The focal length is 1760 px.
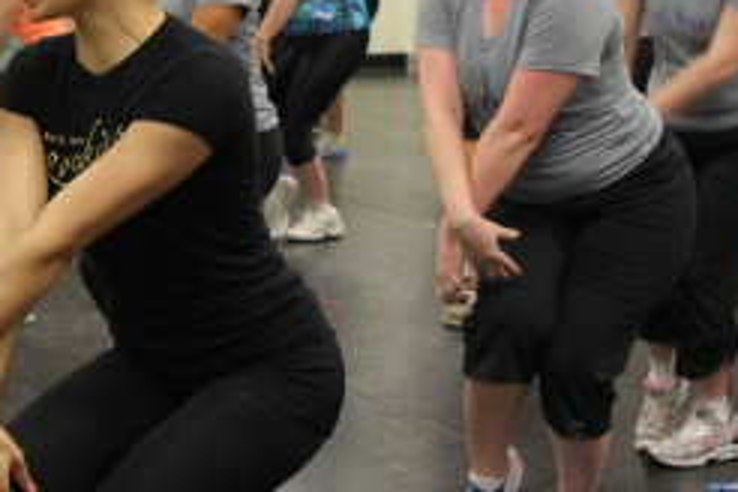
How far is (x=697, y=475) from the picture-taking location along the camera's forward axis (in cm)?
457

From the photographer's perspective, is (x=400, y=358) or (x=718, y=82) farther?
(x=400, y=358)

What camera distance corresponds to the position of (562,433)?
3726 mm

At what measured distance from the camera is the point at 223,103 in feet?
8.35

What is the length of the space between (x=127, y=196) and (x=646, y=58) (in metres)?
4.44

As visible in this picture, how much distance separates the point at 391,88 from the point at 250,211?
32.2 ft

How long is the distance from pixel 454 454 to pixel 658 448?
534 millimetres

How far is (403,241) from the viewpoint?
7337 mm

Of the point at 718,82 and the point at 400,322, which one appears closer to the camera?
the point at 718,82

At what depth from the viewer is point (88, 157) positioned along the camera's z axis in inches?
103

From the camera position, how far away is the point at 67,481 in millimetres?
2620

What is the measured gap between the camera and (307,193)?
739 cm

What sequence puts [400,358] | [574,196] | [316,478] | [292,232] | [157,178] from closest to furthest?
[157,178] → [574,196] → [316,478] → [400,358] → [292,232]

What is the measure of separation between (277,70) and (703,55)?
3.06 meters

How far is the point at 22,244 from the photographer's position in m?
2.50

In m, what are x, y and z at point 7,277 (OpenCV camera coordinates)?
(-0.51, 0.04, 2.50)

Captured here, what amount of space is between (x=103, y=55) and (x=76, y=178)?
22cm

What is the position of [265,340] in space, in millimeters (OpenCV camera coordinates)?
(-158, 143, 2708)

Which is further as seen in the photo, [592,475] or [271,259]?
[592,475]

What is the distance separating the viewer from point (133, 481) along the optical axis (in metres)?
2.56

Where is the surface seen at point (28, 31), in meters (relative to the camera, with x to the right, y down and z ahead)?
(-1.00, -0.63, 5.18)

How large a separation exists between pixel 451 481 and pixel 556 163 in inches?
44.9

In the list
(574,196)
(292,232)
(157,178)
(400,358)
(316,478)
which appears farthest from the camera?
(292,232)
